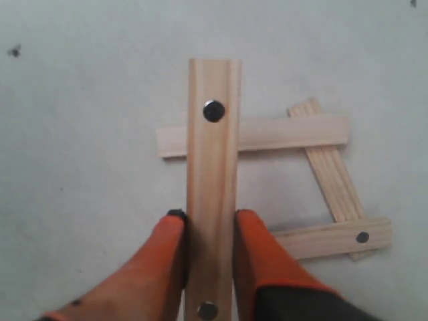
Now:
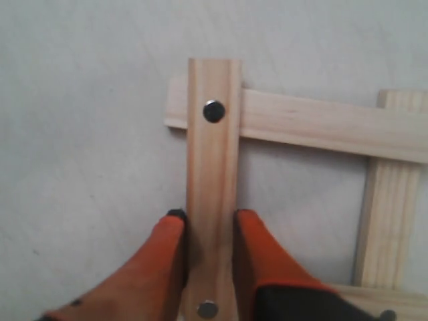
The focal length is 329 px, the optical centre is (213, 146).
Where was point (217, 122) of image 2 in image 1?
moved
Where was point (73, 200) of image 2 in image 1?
[138, 225]
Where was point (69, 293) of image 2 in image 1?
hidden
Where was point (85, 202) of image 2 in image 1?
[145, 225]
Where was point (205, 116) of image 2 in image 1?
moved
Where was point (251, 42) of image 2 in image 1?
hidden
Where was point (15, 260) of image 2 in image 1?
[106, 271]
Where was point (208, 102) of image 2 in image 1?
moved
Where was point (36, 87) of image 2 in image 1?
[108, 160]
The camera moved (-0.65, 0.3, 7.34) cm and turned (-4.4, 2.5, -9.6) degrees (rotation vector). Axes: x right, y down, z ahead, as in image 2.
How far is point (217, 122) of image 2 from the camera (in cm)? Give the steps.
Match in image 1: it moved, so can't triangulate
Depth by eye ≈ 10.9 cm
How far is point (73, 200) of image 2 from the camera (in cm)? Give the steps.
Match in image 1: (138, 225)
Lens distortion: small
Corrected for the turn = (138, 225) rotated by (4.4, -2.5, 9.6) degrees = (114, 185)
Shift in x = 114 - 73 = 41 px
Pixels from centre = 114 - 213 = -99 px
Depth = (focal length · move right - pixels from centre · move ahead) / shift = (329 · (-0.65) - (-99) · 7.34) / 41 = (-213.85 - (-726.66)) / 41 = 512.81 / 41 = 12.5 cm
